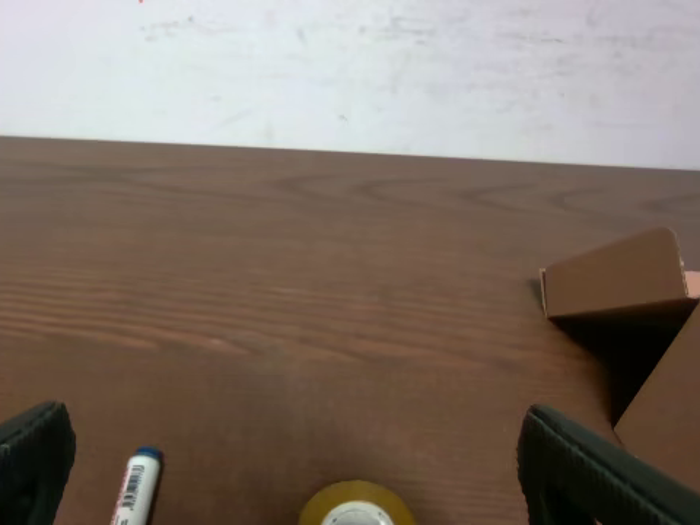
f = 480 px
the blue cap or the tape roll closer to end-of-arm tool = The tape roll.
